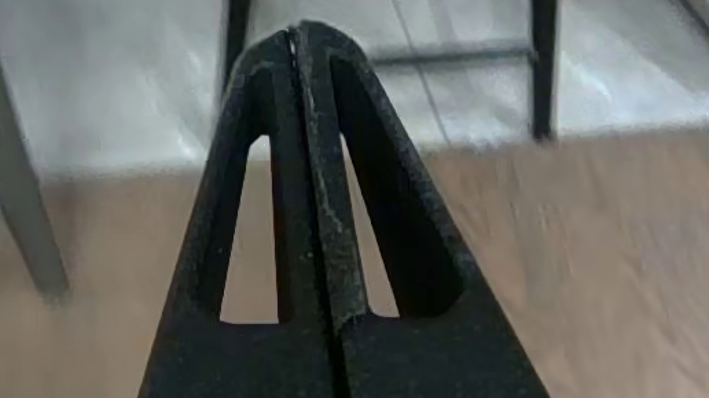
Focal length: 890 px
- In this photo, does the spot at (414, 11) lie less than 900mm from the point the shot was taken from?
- No
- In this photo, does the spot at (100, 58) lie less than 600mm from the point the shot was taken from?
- No
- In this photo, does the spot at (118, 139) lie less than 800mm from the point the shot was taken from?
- No
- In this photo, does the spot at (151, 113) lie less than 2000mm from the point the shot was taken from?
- Yes
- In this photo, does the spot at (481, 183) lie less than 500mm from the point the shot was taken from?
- No
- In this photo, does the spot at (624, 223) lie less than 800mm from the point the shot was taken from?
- No
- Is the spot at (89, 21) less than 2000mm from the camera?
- Yes
